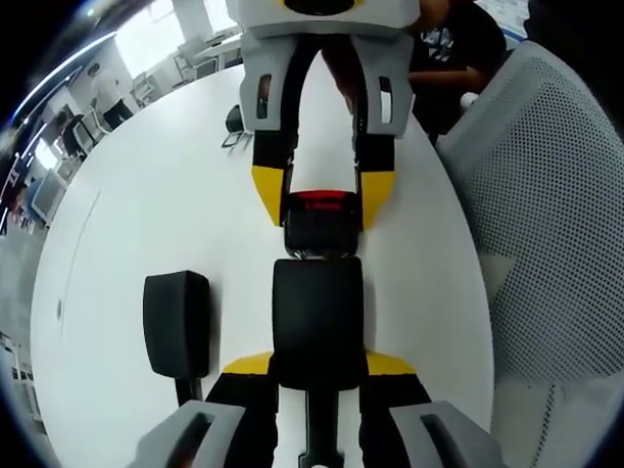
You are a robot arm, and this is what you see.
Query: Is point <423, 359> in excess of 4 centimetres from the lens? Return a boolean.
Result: true
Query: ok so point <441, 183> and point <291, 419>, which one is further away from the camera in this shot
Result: point <441, 183>
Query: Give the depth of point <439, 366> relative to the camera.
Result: 10.0 centimetres
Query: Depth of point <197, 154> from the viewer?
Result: 22.5 centimetres
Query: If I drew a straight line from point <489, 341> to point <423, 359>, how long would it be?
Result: 5.6 centimetres
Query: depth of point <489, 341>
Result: 10.0 centimetres
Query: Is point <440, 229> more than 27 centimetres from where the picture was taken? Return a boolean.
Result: false
